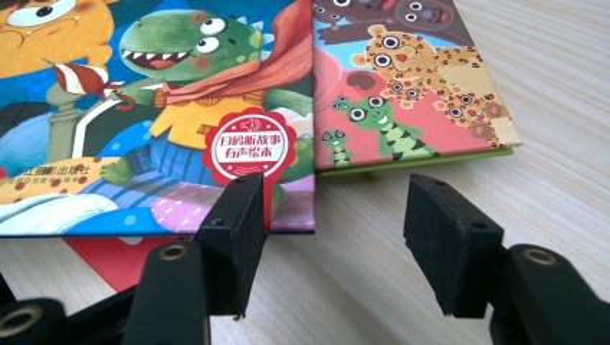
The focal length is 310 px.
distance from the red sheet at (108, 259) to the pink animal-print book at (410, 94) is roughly sixteen centimetres
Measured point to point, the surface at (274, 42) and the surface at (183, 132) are six centimetres apart.
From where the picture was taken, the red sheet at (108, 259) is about fourteen centimetres away.
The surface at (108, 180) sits twelve centimetres from the camera.
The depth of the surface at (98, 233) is ten centimetres.
